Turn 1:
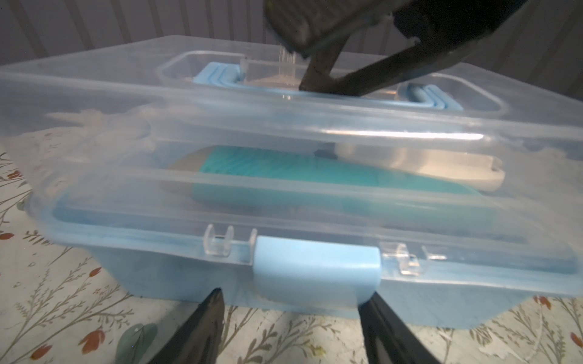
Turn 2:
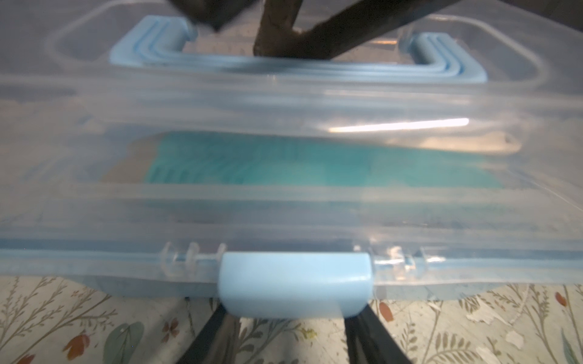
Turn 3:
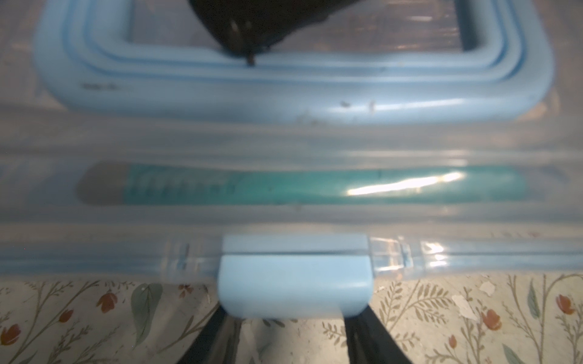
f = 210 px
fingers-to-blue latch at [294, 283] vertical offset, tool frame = 3.3 cm up
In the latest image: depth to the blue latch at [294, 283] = 6.4 cm
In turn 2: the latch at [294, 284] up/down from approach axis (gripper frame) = 3.3 cm up
